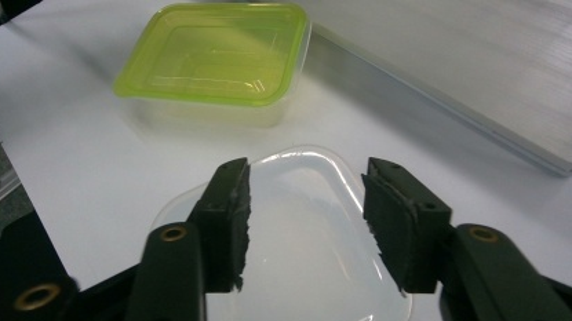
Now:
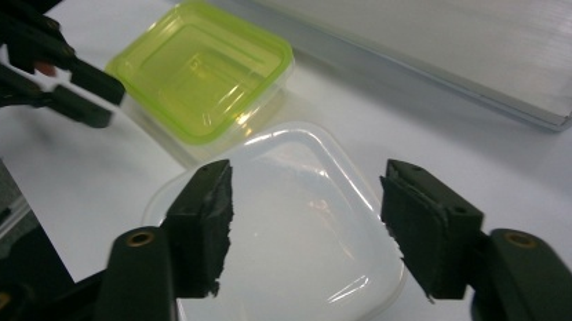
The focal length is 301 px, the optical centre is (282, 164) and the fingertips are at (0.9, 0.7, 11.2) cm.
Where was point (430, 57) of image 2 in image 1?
[447, 87]
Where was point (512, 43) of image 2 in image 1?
[529, 82]
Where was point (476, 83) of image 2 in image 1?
[490, 120]
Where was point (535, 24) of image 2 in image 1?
[553, 65]
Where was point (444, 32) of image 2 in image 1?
[462, 62]
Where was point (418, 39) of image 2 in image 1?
[435, 66]
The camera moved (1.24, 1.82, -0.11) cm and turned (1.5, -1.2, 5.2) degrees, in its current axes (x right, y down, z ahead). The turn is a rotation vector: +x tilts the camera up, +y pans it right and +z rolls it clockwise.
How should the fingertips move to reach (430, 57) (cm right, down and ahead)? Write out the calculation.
Same point in image 1: (447, 87)
Lens distortion: small
With the camera's turn undone = (447, 87) rotated by (-1.5, 1.2, -5.2) degrees = (447, 80)
Disparity in y = 80 − 57 = 23 px
Pixels from centre = 80 − 164 = -84 px
Depth = (focal length × move down − pixels from centre × move ahead) / disparity = (301 × 1.82 − (-84) × (-0.11)) / 23 = (547.82 − 9.24) / 23 = 538.58 / 23 = 23.4 cm
Right of the camera ≈ 11.7 cm
Down from the camera ≈ -8.5 cm
From the fingertips = (right, down, depth) − fingertips = (11.7, -8.5, 23.4) − (0.9, 0.7, 11.2) = (10.8, -9.2, 12.2) cm
Between the fingers? no
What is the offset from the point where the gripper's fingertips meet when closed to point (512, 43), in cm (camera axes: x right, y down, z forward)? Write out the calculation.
Same point in image 1: (529, 82)
Lens distortion: small
With the camera's turn undone = (529, 82) rotated by (-1.5, 1.2, -5.2) degrees = (529, 67)
Disparity in y = 67 − 43 = 24 px
Pixels from centre = 67 − 164 = -97 px
Depth = (focal length × move down − pixels from centre × move ahead) / disparity = (301 × 1.82 − (-97) × (-0.11)) / 24 = (547.82 − 10.67) / 24 = 537.15 / 24 = 22.4 cm
Right of the camera ≈ 17.3 cm
Down from the camera ≈ -9.2 cm
From the fingertips = (right, down, depth) − fingertips = (17.3, -9.2, 22.4) − (0.9, 0.7, 11.2) = (16.4, -9.9, 11.2) cm
Between the fingers? no
